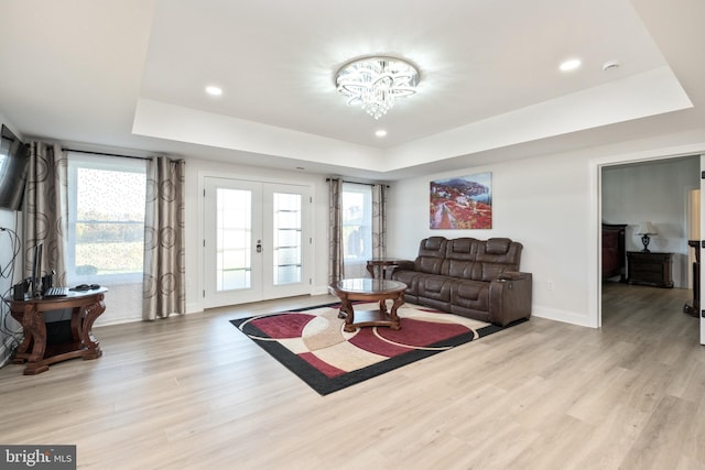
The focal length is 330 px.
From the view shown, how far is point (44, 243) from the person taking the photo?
3670mm

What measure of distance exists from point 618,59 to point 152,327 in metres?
5.45

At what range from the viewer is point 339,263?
6.11 meters

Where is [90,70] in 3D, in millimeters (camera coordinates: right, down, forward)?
(-1705, -1070, 2125)

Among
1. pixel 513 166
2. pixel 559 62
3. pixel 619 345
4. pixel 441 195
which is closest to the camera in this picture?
pixel 559 62

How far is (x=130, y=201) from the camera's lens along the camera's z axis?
4.29 meters

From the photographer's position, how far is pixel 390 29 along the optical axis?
226cm

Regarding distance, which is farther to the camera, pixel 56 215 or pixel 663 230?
pixel 663 230

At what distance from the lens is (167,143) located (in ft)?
12.7

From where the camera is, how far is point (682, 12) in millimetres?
1551

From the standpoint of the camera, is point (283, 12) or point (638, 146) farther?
point (638, 146)

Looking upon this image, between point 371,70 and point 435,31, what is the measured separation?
634 millimetres

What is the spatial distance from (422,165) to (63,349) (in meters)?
4.89

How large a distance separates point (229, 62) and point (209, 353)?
2.64m

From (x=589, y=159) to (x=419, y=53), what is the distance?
289 centimetres

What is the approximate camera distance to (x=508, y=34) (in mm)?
2311

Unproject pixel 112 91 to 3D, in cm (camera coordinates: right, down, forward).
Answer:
(-181, -108, 246)

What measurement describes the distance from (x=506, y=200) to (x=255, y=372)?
4203 mm

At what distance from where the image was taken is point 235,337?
11.8 feet

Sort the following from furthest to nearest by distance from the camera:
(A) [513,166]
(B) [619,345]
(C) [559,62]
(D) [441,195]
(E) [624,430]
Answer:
(D) [441,195], (A) [513,166], (B) [619,345], (C) [559,62], (E) [624,430]

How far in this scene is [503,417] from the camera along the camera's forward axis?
6.86 ft

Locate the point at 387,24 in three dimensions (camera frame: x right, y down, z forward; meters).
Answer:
(0.24, -1.43, 2.22)
